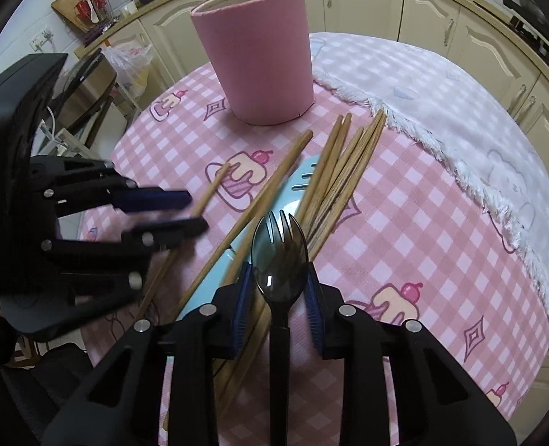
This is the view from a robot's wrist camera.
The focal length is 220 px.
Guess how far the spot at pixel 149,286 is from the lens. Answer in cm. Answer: approximately 14.6 centimeters
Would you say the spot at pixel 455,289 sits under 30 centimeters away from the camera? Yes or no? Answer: yes
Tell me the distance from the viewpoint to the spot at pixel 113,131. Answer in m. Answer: approximately 0.714 meters
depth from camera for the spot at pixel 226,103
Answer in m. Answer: approximately 0.198 meters
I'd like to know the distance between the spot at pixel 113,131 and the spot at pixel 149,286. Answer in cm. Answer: approximately 93.8 centimeters
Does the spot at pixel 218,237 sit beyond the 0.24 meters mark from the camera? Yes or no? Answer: no
